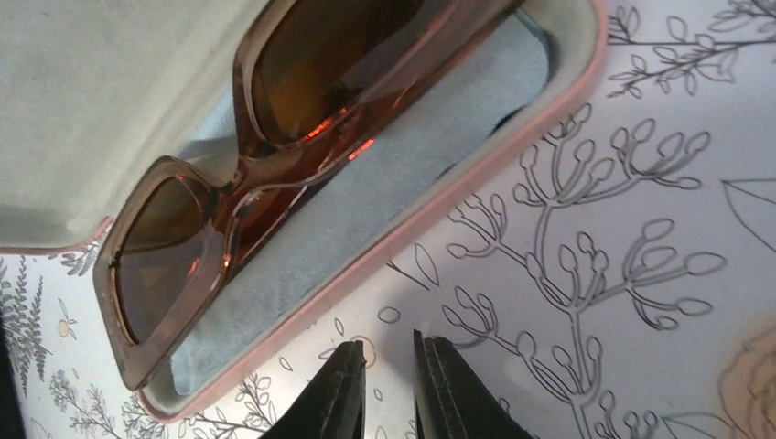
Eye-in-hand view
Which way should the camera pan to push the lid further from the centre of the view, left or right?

right

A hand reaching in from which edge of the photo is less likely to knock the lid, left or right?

right

